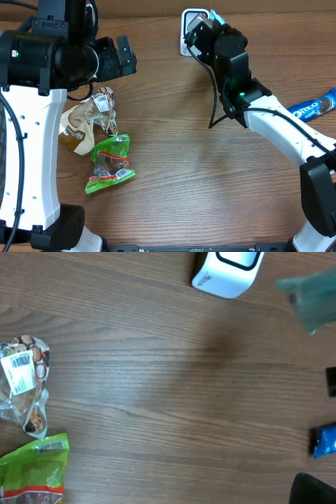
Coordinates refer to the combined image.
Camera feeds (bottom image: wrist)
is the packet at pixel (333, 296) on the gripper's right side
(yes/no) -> Yes.
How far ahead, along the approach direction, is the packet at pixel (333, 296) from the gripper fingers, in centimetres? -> 23.8 cm in the pointing direction.
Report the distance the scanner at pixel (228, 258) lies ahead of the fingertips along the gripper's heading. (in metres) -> 0.395 m in the pointing direction.
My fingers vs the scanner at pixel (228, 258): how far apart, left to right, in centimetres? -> Estimate: 13.4 cm right.
